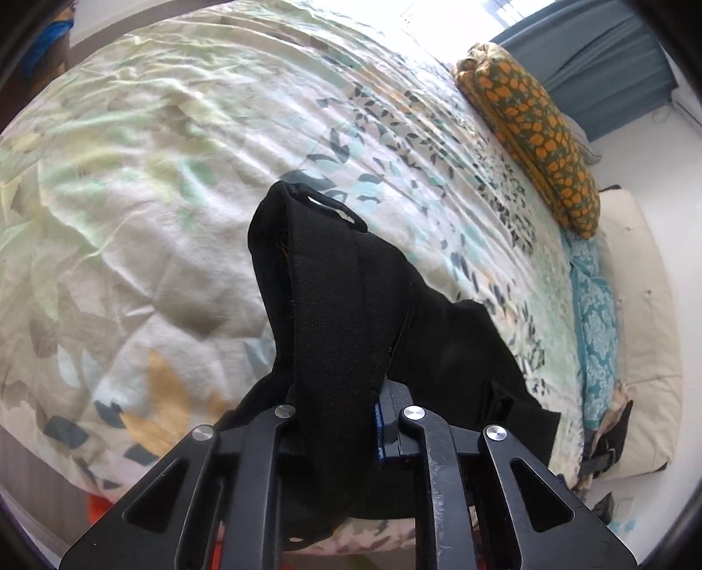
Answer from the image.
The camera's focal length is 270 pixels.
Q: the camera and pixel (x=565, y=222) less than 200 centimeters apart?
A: yep
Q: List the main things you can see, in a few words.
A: Black garment, patterned bedding, cushions, curtain, gripper jaws
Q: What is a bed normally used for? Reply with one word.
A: Sleeping
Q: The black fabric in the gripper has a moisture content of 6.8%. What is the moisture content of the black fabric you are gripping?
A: The black fabric has a moisture content of 6.8%.
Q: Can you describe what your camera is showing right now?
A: My gripper is holding a piece of black fabric over a bed with a leaf-patterned cover, with cushions and a curtain in the background.
